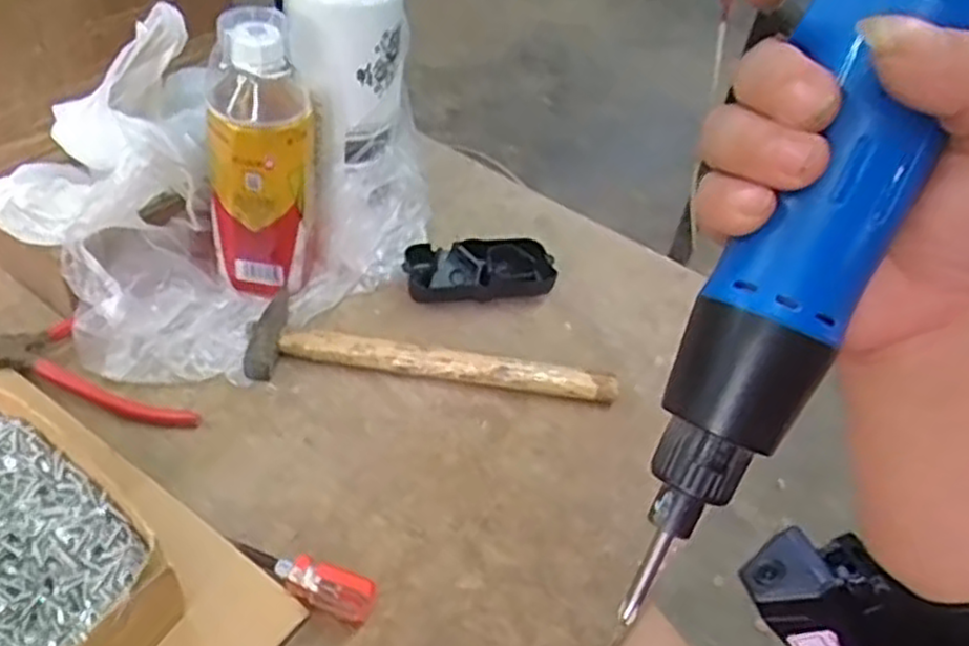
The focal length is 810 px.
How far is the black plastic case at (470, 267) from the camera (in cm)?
60.5
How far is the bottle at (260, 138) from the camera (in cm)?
53.3
